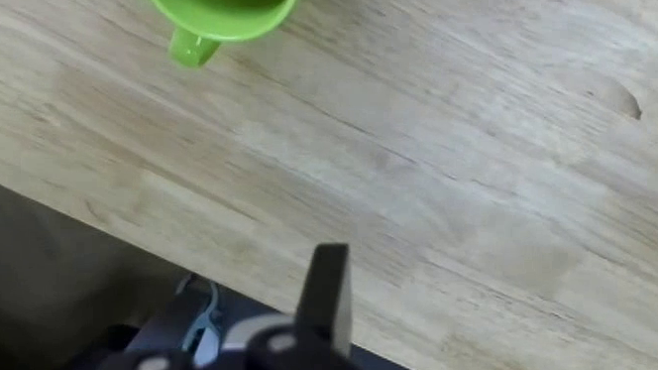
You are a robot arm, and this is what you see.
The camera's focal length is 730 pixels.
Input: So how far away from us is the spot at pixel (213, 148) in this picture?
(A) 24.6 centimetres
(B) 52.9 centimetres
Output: B
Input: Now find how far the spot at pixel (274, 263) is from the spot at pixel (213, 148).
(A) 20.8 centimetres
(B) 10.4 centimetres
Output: B
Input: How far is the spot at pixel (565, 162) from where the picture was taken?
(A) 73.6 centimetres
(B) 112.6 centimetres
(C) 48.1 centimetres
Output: C
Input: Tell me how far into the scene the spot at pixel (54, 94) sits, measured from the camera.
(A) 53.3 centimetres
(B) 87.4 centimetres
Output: A
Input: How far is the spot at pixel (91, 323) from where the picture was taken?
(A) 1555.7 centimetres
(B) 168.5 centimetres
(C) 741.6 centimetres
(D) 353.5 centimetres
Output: B
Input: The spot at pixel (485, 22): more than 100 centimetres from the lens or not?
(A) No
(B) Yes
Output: A
